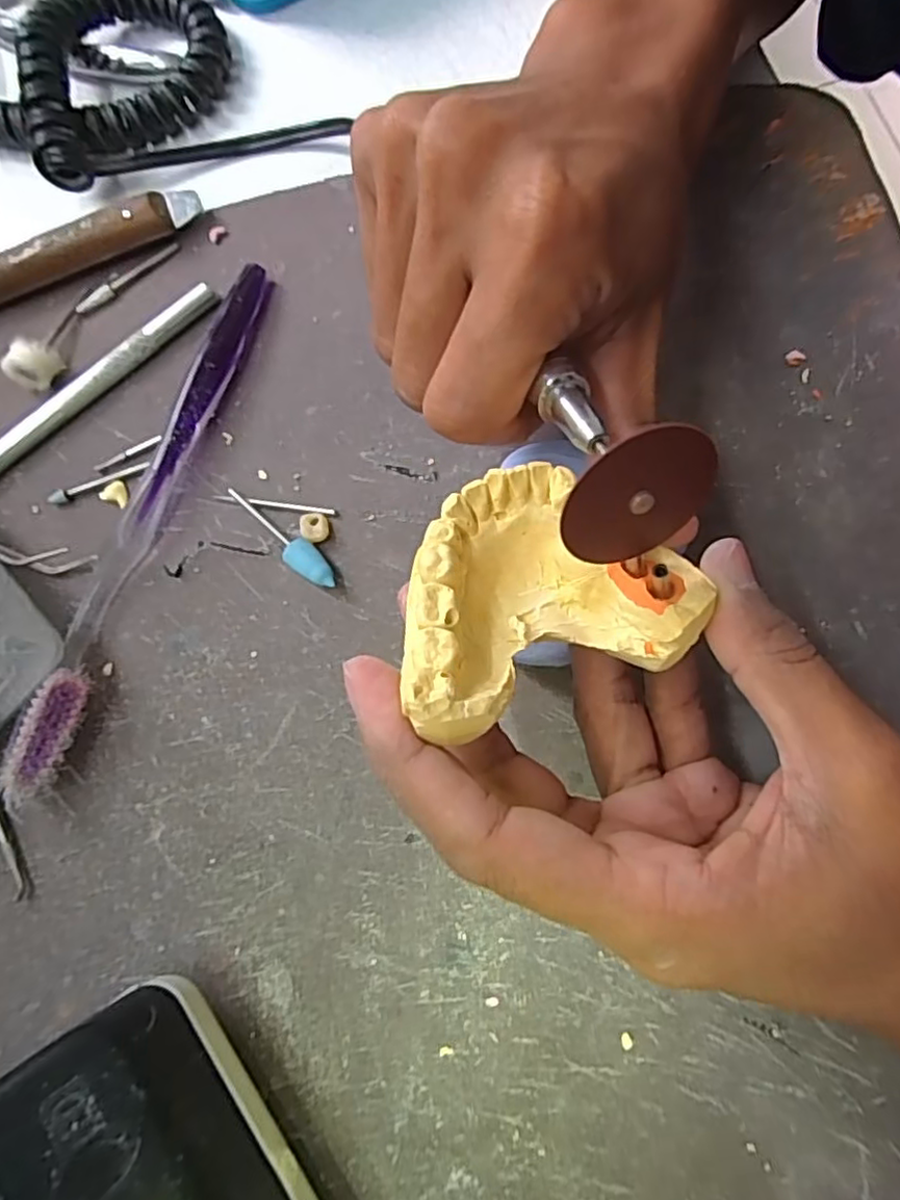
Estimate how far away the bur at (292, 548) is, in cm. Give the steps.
Edge pixels: (228, 493), (336, 585)
Actual size ≈ 4.7 cm
Size in pixels = sqrt((336 - 228)^2 + (585 - 493)^2) = 142 px
Focal length ≈ 670 px
Depth = focal length * actual size / size in pixels = 670 * 4.7 / 142 = 22.2 cm
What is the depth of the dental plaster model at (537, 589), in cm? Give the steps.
Edge pixels: (404, 603), (716, 603)
Actual size ≈ 6.8 cm
Size in pixels = 716 - 404 = 312 px
Depth = focal length * actual size / size in pixels = 670 * 6.8 / 312 = 14.6 cm
